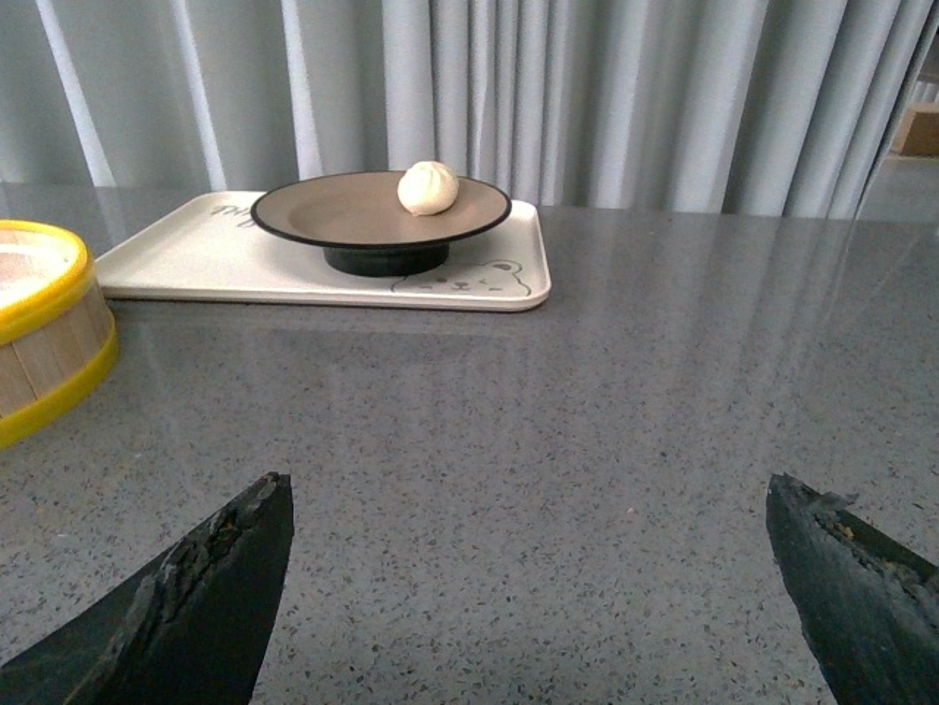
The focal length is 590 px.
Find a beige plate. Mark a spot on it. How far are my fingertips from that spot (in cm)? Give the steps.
Where the fingertips would meet: at (516, 491), depth ≈ 10.0 cm
Beige plate: at (354, 212), depth ≈ 58.8 cm
Forward = object depth - fingertip depth = 58.8 - 10.0 = 48.8 cm
Right of the fingertips ≈ -12.5 cm
Down from the fingertips ≈ -17.1 cm
Total distance = √(forward² + right² + down²) = √(48.8² + (-12.5)² + (-17.1)²) = 53.2 cm
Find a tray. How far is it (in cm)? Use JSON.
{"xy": [207, 253], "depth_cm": 56.1}
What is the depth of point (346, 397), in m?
0.350
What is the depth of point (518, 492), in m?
0.281
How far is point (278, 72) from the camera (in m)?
0.690
